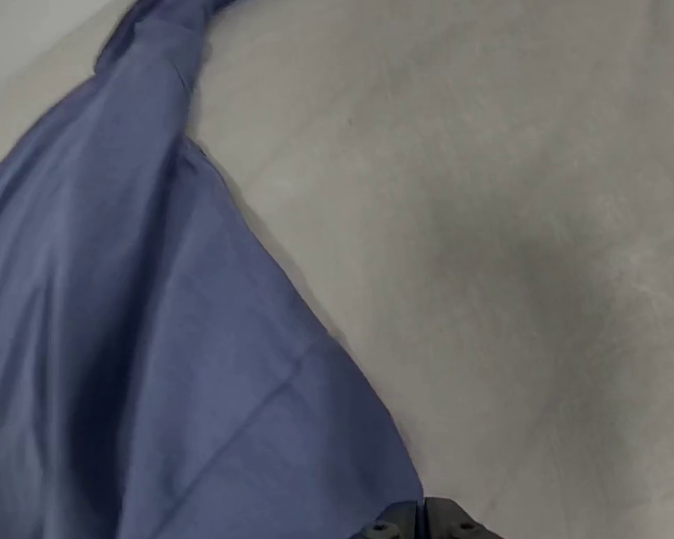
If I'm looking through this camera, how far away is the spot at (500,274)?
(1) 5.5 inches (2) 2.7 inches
1
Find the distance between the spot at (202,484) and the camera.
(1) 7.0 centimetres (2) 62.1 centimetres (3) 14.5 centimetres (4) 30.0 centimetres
3
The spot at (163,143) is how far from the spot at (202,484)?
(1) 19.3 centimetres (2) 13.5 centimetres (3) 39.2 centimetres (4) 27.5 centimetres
1
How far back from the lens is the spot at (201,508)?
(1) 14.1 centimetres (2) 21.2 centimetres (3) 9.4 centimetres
1
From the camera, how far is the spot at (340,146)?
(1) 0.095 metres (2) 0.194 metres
2
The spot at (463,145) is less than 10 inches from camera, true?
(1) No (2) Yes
2
